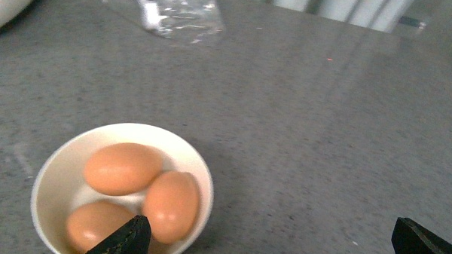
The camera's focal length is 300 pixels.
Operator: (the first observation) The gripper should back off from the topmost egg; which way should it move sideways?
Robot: right
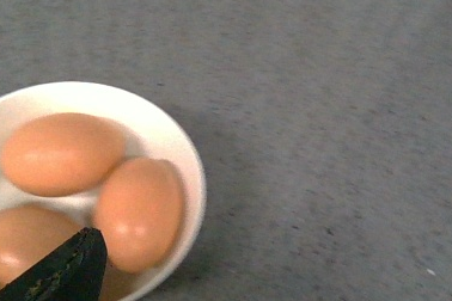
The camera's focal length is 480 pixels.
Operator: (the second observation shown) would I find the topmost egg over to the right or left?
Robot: left
